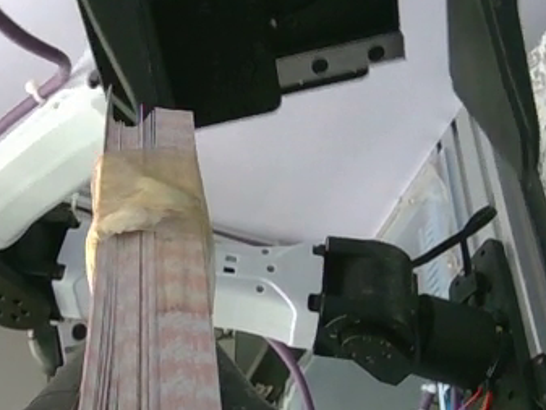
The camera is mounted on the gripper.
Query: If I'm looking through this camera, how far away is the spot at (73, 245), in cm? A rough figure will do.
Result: roughly 51cm
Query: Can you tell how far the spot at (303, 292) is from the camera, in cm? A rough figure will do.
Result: roughly 50cm
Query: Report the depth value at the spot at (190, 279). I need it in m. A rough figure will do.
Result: roughly 0.11m
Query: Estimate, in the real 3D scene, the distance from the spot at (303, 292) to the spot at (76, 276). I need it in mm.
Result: roughly 164mm
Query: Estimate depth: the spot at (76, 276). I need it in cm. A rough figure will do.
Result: roughly 50cm
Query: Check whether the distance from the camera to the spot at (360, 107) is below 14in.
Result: nope
